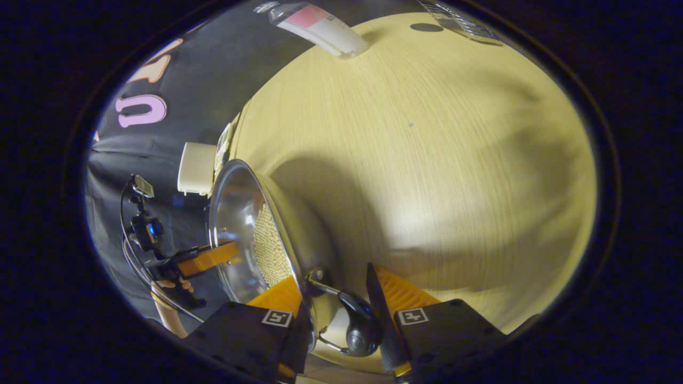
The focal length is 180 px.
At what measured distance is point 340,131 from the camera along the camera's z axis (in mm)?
179

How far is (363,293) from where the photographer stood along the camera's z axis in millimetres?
147

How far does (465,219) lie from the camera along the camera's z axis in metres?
0.105

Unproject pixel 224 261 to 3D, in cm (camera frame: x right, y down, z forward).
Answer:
(-22.9, 14.3, 25.1)

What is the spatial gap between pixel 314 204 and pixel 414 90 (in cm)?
17.8

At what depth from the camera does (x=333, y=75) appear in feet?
0.630

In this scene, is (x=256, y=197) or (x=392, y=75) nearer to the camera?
(x=392, y=75)

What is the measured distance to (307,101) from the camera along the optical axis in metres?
0.221

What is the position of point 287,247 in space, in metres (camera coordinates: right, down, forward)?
(-0.034, 0.036, 0.097)

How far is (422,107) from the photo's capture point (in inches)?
4.88

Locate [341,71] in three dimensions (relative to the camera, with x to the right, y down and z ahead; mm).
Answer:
(-2, -202, 183)

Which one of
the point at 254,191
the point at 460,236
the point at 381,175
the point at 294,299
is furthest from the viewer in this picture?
the point at 254,191

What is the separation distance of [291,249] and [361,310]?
59 millimetres

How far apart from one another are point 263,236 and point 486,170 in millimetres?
305

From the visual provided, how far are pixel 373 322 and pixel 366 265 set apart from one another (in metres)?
0.087

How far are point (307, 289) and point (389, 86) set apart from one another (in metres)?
0.218

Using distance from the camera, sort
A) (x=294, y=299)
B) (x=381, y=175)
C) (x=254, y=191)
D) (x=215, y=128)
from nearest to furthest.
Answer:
(x=294, y=299) < (x=381, y=175) < (x=254, y=191) < (x=215, y=128)

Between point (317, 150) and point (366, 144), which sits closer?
point (366, 144)

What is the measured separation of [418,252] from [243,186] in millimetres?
243

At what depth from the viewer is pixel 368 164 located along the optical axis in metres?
0.157

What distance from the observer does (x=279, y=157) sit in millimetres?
250

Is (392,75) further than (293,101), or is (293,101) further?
(293,101)

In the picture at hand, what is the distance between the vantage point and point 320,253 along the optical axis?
0.404 feet
